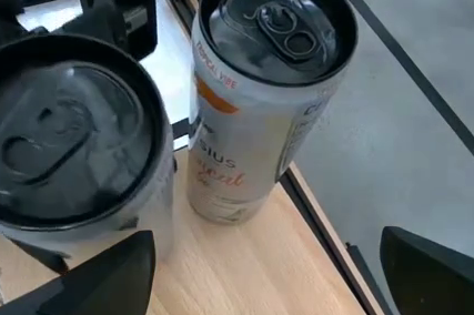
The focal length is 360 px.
Exercise: find the lateral displacement from the fingertips to the can at [274, 37]. Tell me briefly.
Something like 0.005 metres right.

Quick check: fingertips to the can at [274, 37], along the approach axis, how far? Tell me briefly.
About 0.043 metres along the axis.

